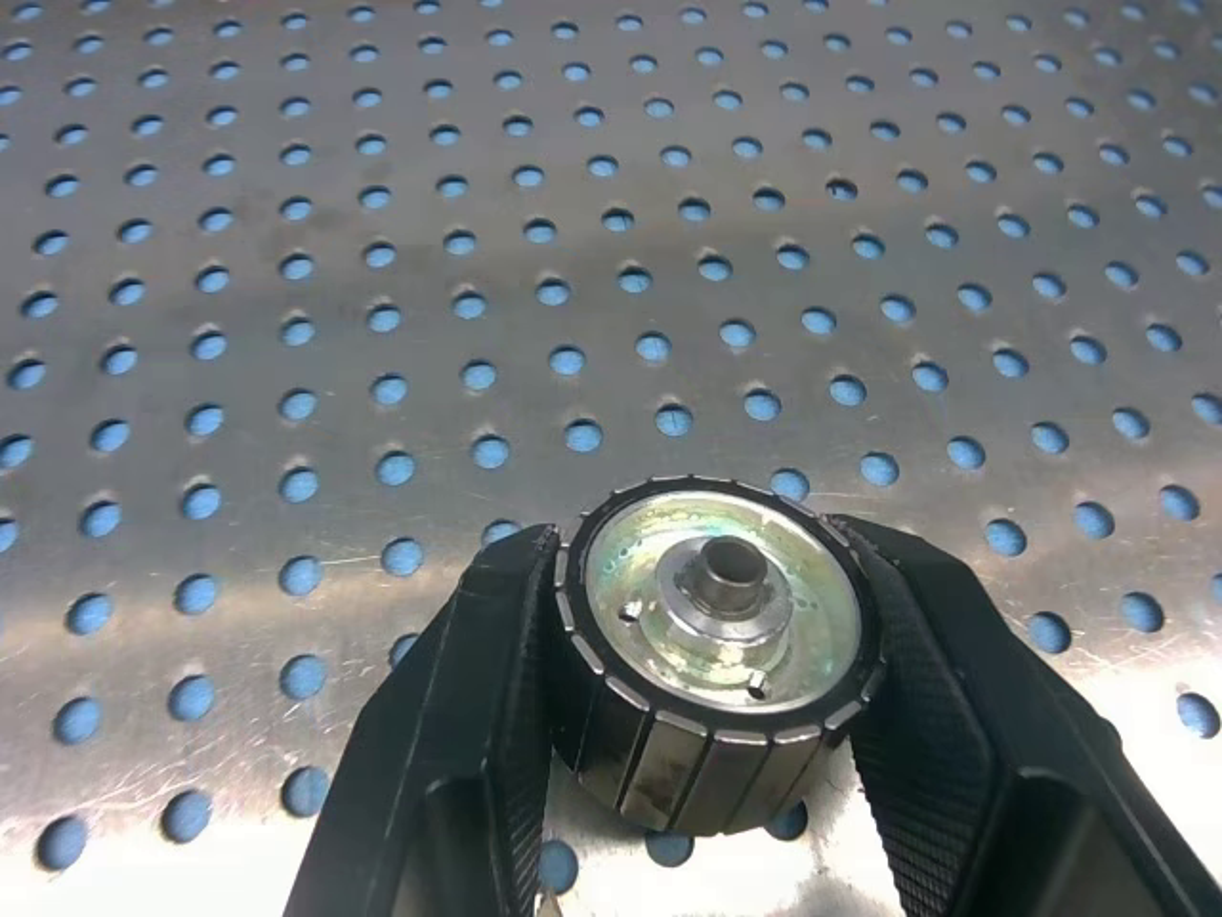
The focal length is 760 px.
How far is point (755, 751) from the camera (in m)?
0.07
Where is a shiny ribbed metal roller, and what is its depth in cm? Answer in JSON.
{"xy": [715, 648], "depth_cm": 7.8}
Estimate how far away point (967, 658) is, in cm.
6.8
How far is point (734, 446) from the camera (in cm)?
13.7
